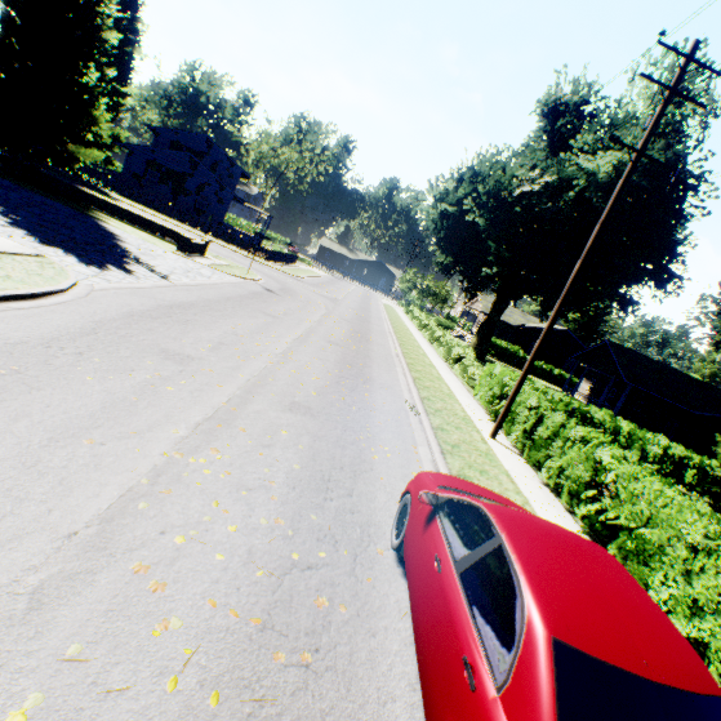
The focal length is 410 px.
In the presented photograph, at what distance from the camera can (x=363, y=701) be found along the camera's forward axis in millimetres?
3450

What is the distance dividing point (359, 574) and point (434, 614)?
56.2 inches

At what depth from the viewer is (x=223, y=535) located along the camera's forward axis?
4.49 m

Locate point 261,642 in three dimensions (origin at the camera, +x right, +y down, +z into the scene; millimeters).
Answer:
(-813, 2325, 3552)

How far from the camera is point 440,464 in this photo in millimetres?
8712

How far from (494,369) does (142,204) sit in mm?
36807

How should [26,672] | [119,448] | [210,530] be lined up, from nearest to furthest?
[26,672] → [210,530] → [119,448]

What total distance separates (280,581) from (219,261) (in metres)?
23.2

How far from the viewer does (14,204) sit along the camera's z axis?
1577 cm

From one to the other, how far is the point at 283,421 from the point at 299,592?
3817mm

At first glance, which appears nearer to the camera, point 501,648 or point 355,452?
point 501,648

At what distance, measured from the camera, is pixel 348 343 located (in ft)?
58.3

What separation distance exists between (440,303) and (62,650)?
7014cm

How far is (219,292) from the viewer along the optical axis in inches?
645

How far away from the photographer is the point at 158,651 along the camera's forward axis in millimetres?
3166

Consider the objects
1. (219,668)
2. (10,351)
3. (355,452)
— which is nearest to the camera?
(219,668)

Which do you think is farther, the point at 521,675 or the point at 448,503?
the point at 448,503

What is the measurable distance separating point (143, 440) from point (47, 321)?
391 centimetres

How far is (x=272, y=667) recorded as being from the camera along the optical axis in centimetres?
340

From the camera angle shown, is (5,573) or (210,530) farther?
(210,530)

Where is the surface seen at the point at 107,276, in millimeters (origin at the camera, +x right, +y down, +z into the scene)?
(-7055, -2376, 11734)

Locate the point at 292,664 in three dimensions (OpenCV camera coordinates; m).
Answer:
(-0.55, 2.46, 3.49)

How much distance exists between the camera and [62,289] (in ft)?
29.9
